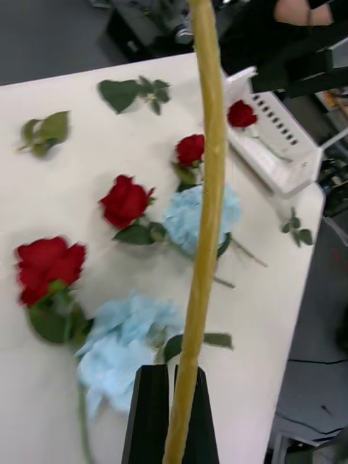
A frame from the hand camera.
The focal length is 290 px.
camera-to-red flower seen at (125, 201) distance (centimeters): 43
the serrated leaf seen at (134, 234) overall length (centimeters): 5
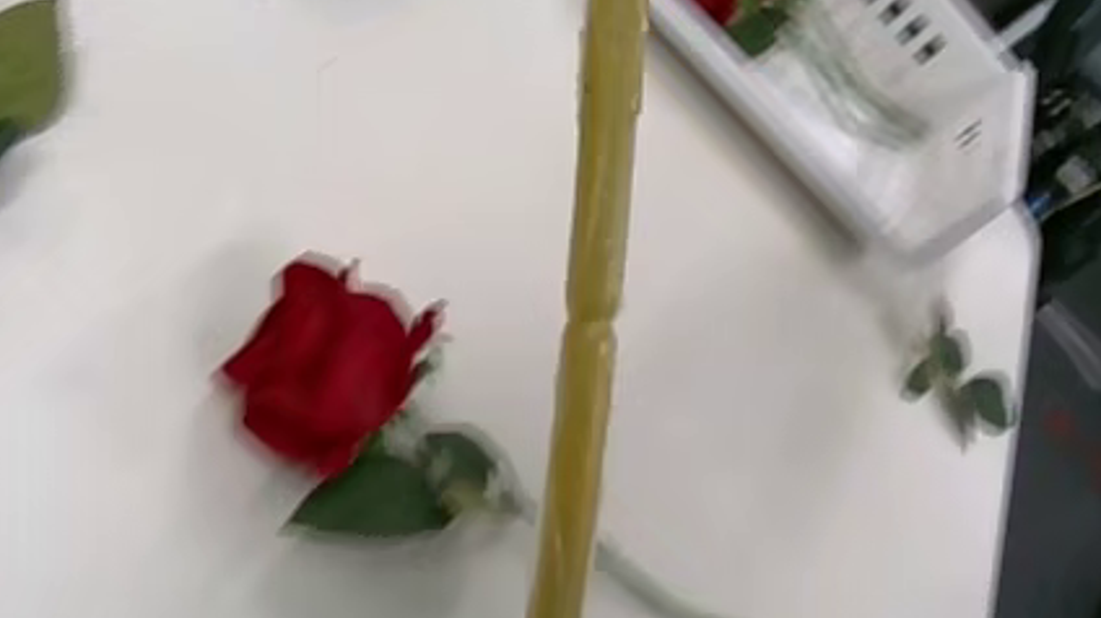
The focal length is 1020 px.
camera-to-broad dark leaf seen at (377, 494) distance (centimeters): 40
